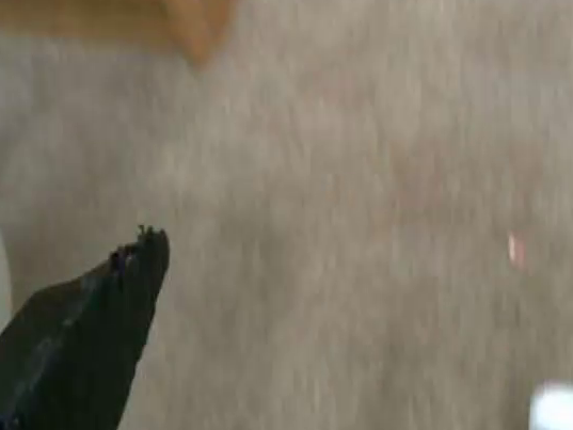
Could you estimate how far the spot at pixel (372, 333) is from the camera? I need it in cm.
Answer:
32.5 centimeters
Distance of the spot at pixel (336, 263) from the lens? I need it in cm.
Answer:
35.5 centimeters
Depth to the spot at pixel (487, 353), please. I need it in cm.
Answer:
30.0 centimeters
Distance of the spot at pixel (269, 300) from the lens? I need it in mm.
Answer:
355 millimeters
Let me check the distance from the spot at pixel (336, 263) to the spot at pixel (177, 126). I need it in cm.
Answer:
17.8 centimeters
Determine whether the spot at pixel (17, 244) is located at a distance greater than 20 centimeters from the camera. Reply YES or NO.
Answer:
YES
